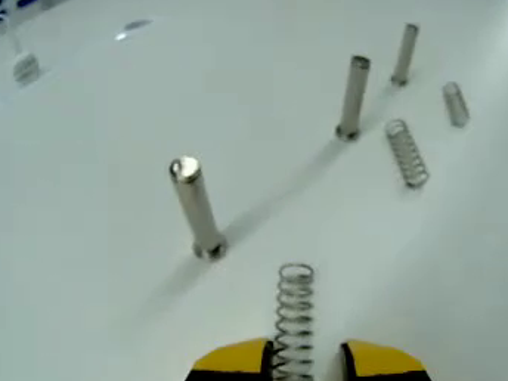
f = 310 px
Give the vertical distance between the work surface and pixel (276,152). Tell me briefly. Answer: Its height is 0 mm.
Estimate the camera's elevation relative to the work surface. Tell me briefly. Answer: The camera is at 136 mm.
